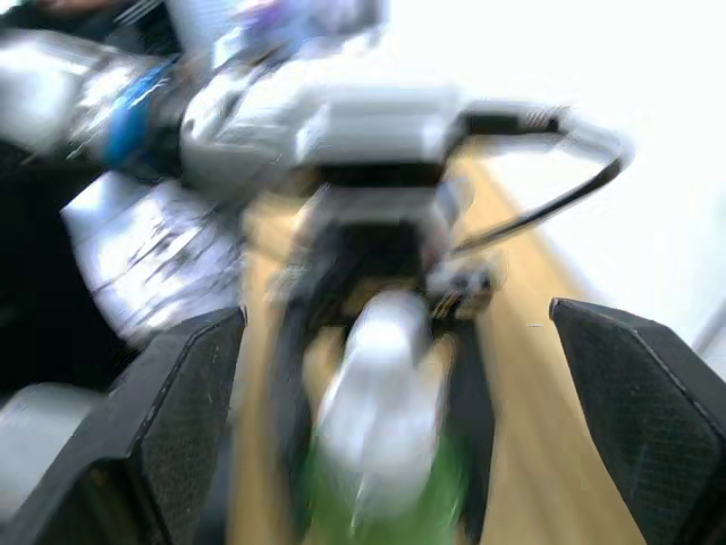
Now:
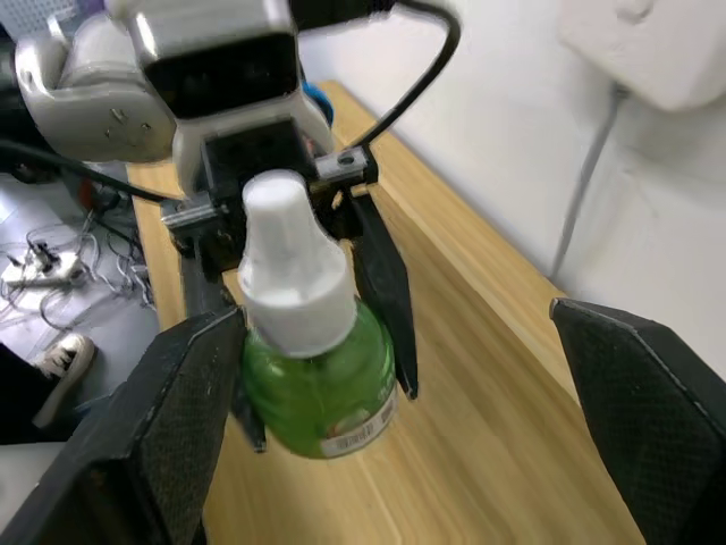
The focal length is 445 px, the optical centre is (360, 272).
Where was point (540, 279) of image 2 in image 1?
hidden
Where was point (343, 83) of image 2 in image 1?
hidden
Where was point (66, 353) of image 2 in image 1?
[150, 331]
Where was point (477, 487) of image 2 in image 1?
out of view
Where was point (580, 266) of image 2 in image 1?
hidden
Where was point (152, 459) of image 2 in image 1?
on the gripper
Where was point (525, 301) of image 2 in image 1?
hidden
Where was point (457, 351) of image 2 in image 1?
[529, 456]
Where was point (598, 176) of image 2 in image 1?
out of view
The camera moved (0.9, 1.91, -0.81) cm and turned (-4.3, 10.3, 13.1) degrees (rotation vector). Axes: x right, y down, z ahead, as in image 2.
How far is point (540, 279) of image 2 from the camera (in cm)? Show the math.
In image 1: hidden, so can't triangulate
Depth by eye ≈ 34.6 cm
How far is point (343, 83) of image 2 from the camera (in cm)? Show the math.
In image 1: hidden, so can't triangulate
Depth by eye ≈ 55.1 cm
